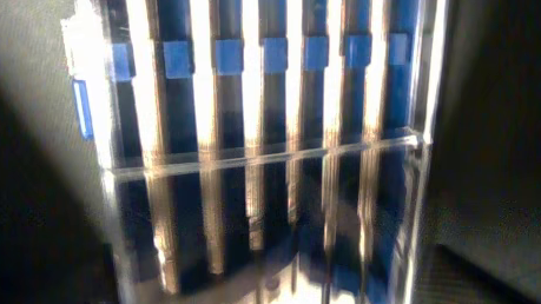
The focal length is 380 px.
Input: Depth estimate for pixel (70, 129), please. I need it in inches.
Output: The depth is 4.2 inches.
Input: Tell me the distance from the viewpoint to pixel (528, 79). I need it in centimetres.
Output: 10.2 centimetres or so.
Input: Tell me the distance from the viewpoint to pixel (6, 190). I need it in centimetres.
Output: I'd estimate 11.3 centimetres.
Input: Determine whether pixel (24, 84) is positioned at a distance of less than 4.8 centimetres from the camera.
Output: No
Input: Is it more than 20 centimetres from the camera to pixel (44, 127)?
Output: No
